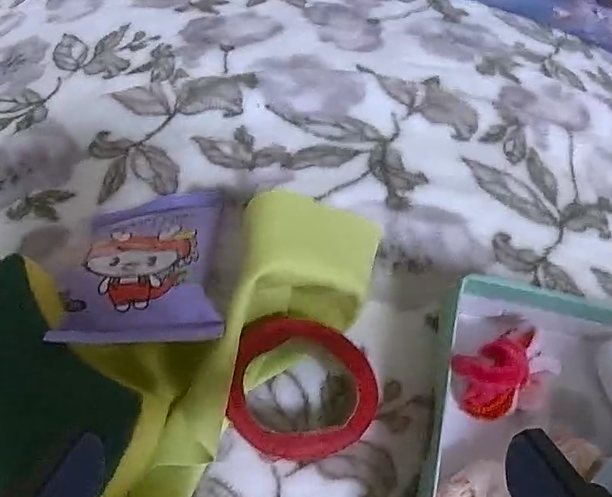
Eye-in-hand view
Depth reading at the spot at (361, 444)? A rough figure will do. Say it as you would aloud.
eighteen centimetres
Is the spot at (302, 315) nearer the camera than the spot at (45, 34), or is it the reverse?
the spot at (302, 315)
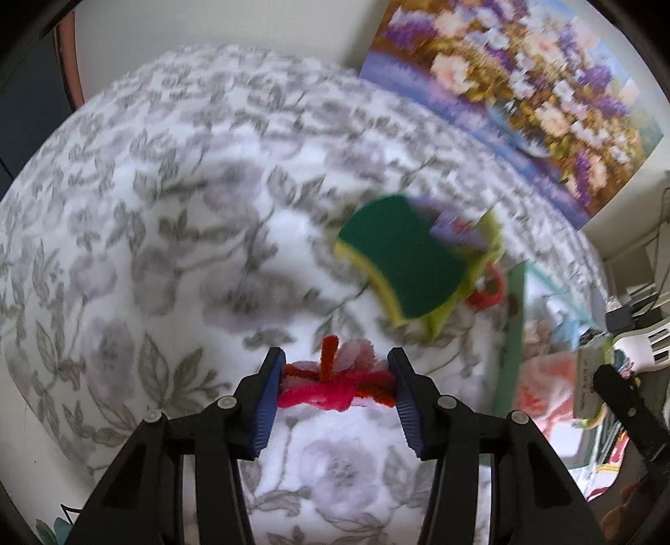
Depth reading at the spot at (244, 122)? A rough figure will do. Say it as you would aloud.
twenty-five centimetres
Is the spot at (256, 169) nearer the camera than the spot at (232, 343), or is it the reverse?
the spot at (232, 343)
